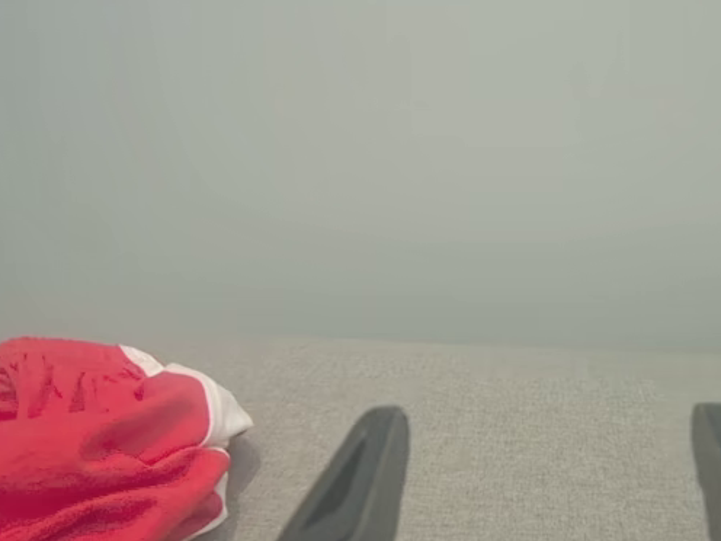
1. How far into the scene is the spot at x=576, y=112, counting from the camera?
about 0.641 meters
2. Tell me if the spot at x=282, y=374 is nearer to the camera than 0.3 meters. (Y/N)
N
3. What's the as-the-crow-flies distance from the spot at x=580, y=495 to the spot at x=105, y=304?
about 0.635 meters
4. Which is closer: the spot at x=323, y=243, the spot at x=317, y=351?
the spot at x=317, y=351
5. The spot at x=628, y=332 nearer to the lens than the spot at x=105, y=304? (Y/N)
Y
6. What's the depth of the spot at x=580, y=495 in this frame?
about 0.284 meters
